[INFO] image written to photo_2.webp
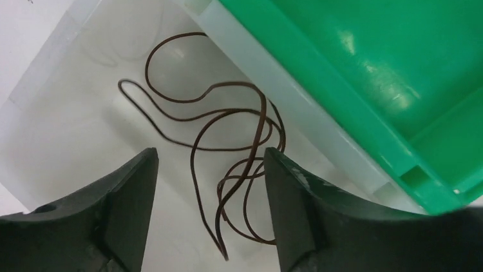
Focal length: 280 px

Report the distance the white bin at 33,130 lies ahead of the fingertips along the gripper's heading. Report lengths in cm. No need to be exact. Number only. 5
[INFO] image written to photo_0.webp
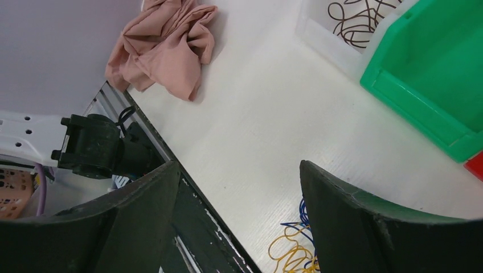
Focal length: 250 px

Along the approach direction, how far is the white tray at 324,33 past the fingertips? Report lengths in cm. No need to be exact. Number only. 21
